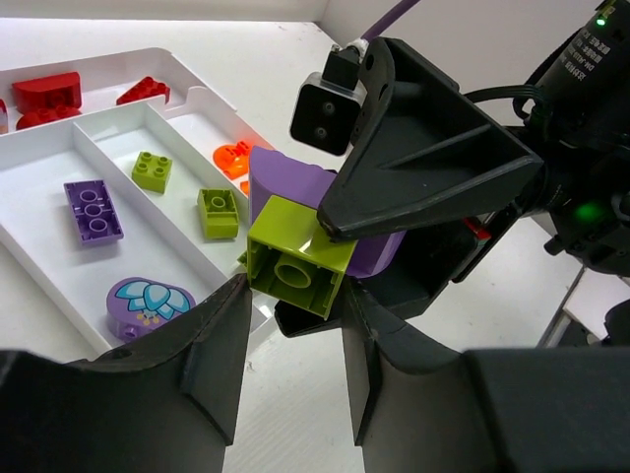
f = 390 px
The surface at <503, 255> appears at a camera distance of 55.7 centimetres.
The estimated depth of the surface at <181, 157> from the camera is 41.5 centimetres.
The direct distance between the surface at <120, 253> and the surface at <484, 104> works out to 63.8 centimetres.
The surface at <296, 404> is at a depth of 31.3 centimetres.
